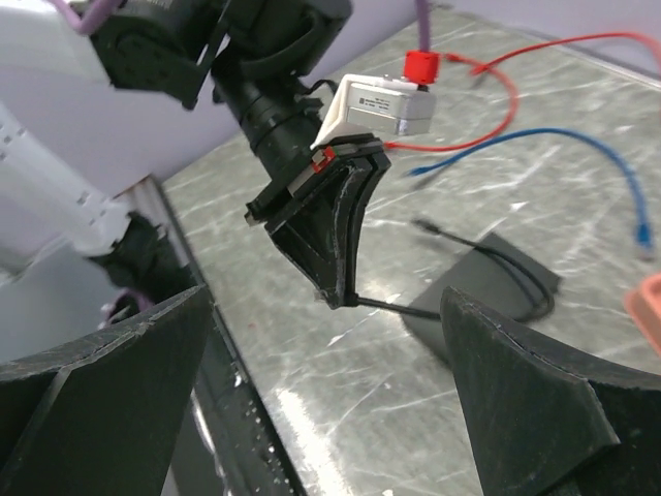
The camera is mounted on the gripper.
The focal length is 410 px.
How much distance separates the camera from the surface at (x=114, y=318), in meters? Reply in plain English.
Looking through the camera, the surface at (x=114, y=318) is about 0.633 meters away.
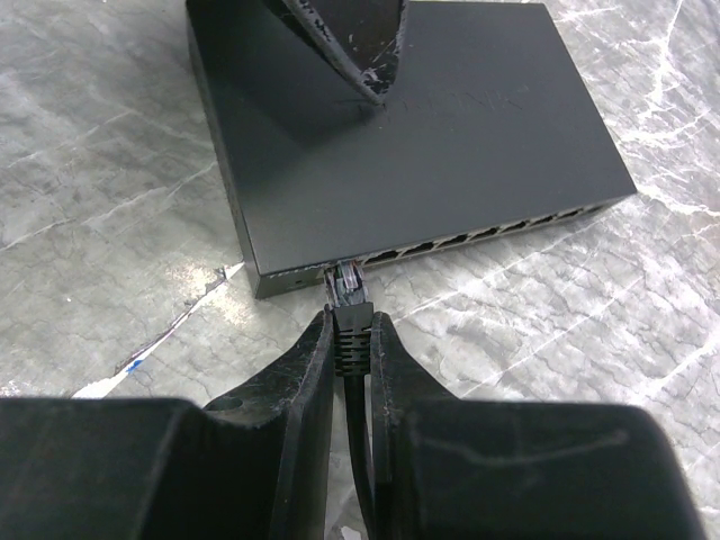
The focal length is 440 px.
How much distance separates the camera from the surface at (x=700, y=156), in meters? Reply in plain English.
Looking through the camera, the surface at (x=700, y=156) is about 0.249 meters away.
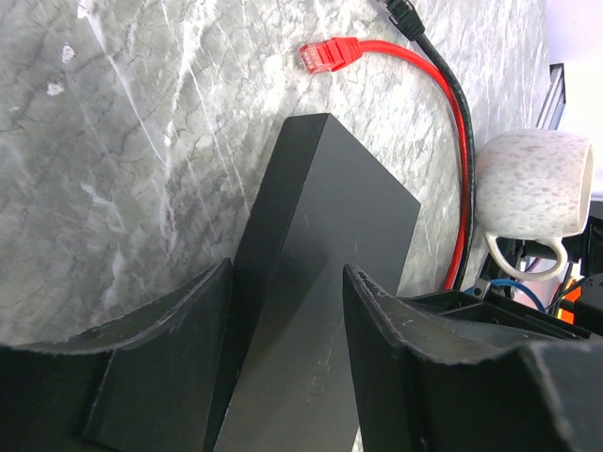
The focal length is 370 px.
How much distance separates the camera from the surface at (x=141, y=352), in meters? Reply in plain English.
Looking through the camera, the surface at (x=141, y=352) is about 0.068 meters away.
